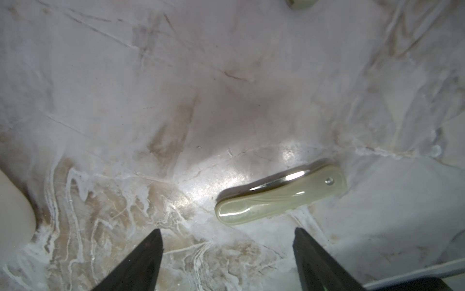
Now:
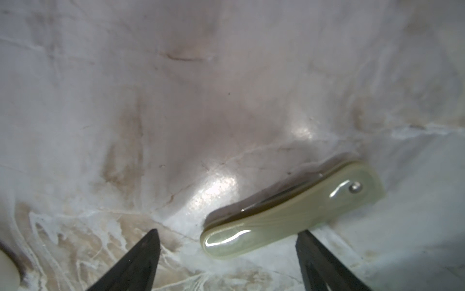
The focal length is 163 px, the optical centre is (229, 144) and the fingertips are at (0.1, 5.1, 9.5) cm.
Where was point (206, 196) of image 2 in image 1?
[225, 175]
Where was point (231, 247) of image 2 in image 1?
[239, 216]
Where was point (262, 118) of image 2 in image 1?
[277, 125]
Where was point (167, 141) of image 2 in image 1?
[208, 129]
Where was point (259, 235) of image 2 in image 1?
[261, 208]
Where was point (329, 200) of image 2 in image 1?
[312, 188]
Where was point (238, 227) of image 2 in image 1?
[247, 200]
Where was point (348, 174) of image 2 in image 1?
[327, 171]
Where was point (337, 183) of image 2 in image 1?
[319, 177]
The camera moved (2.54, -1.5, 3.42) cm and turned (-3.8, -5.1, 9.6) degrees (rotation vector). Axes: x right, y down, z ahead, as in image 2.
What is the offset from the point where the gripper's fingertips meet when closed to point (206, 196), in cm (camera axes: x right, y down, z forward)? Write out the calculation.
Same point in image 1: (225, 175)
Lens distortion: small
Corrected for the turn = (225, 175) rotated by (3.8, 5.1, -9.6) degrees = (244, 163)
Shift in x = 244 - 206 = 38 px
Pixels from centre = 244 - 229 = 15 px
Depth = (focal length · move right - pixels from centre · move ahead) / shift = (163 · 2.54 - 15 · 3.42) / 38 = (414.02 - 51.3) / 38 = 362.72 / 38 = 9.5 cm
Right of the camera ≈ -1.4 cm
Down from the camera ≈ 2.8 cm
From the fingertips = (right, down, depth) - fingertips = (-1.4, 2.8, 9.5) - (0.1, 5.1, 9.5) = (-1.5, -2.3, 0.0) cm
Between the fingers? no
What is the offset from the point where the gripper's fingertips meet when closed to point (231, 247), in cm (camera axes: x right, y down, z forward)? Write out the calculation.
Same point in image 1: (239, 216)
Lens distortion: small
Corrected for the turn = (239, 216) rotated by (3.8, 5.1, -9.6) degrees = (264, 200)
Shift in y = 200 - 247 = -47 px
Pixels from centre = 200 - 144 = 56 px
Depth = (focal length · move down - pixels from centre · move ahead) / shift = (163 · (-1.5) - 56 · 3.42) / (-47) = (-244.5 - 191.52) / (-47) = -436.02 / (-47) = 9.3 cm
Right of the camera ≈ 0.1 cm
Down from the camera ≈ 5.5 cm
From the fingertips = (right, down, depth) - fingertips = (0.1, 5.5, 9.3) - (0.1, 5.1, 9.5) = (0.0, 0.4, -0.2) cm
Between the fingers? yes
